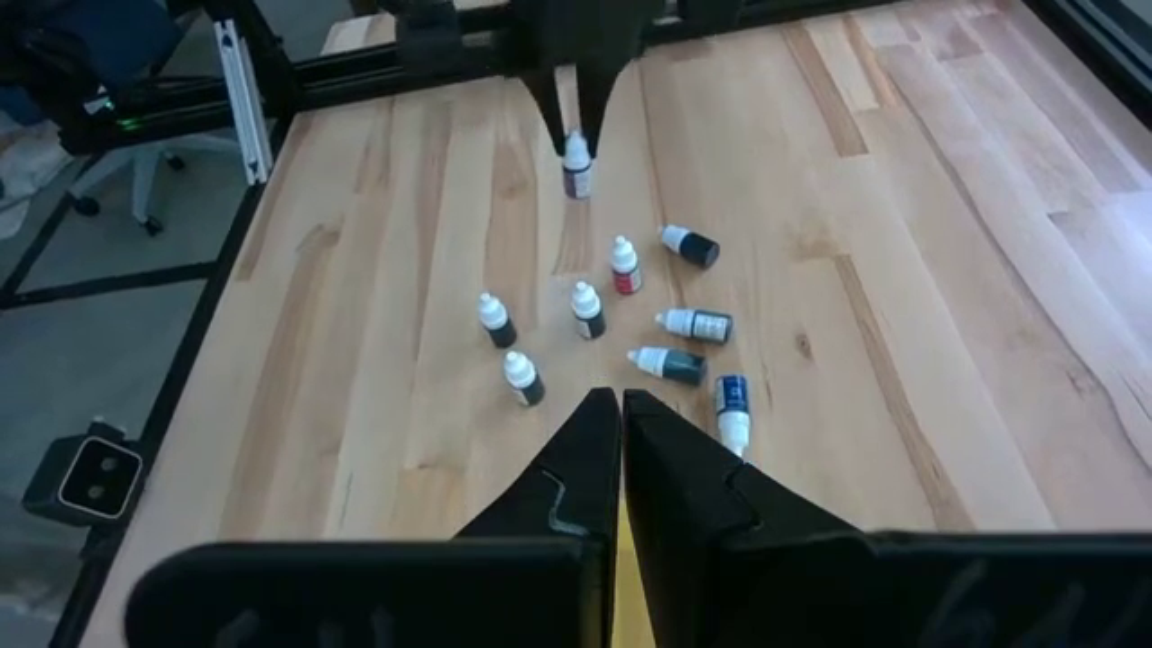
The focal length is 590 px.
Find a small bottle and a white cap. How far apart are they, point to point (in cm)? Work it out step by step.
Small bottle: pixel (670, 362), depth ~ 36.0 cm
White cap: pixel (517, 366), depth ~ 35.2 cm
Gap across the image ~ 9.3 cm
Depth gap = 36.0 - 35.2 = 0.8 cm
Distance = sqrt(gap across the image**2 + depth gap**2) = sqrt(9.3**2 + 0.8**2) = 9.3 cm
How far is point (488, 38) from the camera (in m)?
0.316
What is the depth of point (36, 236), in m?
2.104
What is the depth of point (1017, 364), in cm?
33.6
